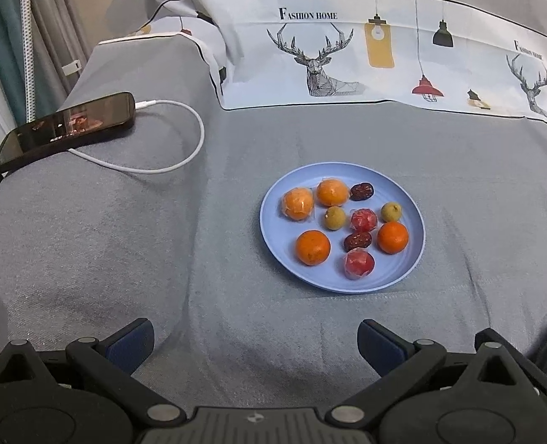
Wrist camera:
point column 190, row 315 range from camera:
30.9 cm.
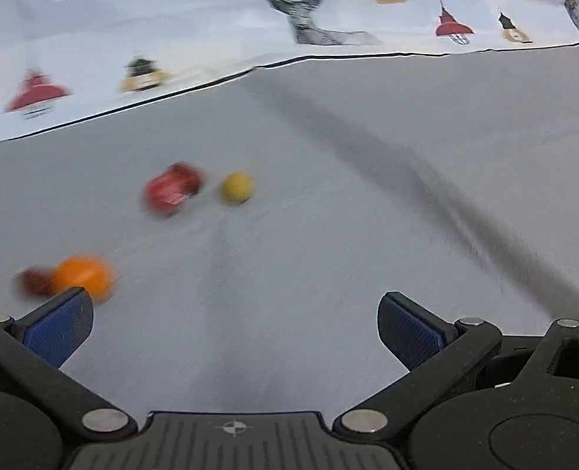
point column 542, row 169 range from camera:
38.8 cm.
